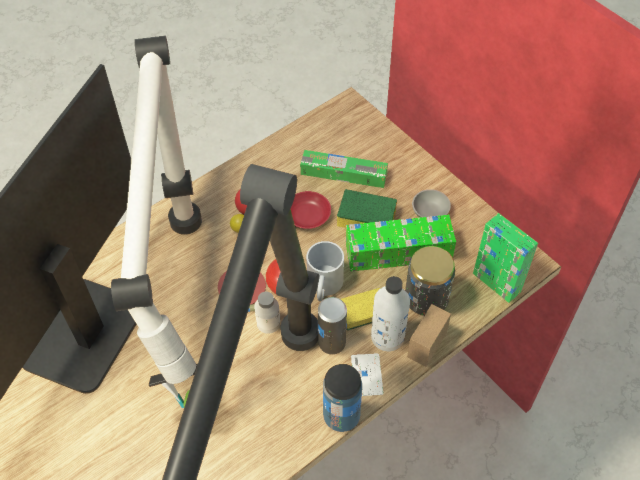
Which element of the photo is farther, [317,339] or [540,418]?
[540,418]

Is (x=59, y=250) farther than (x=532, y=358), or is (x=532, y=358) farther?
(x=532, y=358)

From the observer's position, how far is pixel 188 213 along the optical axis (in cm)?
178.1

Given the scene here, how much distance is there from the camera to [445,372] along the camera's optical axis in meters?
2.641

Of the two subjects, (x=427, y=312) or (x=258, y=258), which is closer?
(x=258, y=258)

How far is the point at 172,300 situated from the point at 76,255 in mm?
248

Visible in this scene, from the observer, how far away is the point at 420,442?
2.512 meters

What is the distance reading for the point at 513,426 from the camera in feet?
8.327

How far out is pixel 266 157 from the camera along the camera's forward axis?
6.353 ft

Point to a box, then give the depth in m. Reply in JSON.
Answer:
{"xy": [344, 168], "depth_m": 1.868}

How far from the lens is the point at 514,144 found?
1900 millimetres

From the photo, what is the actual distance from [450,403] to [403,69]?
41.31 inches

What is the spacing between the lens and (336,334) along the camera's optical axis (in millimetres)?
1581

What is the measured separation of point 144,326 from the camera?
137.9 centimetres

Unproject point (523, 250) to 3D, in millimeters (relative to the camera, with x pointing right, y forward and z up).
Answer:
(374, 1574, -19)

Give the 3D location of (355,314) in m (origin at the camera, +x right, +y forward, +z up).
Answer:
(0.069, 1.668, -0.145)

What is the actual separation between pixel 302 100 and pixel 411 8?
1.400 meters

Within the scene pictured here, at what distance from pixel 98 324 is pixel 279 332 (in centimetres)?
35.0
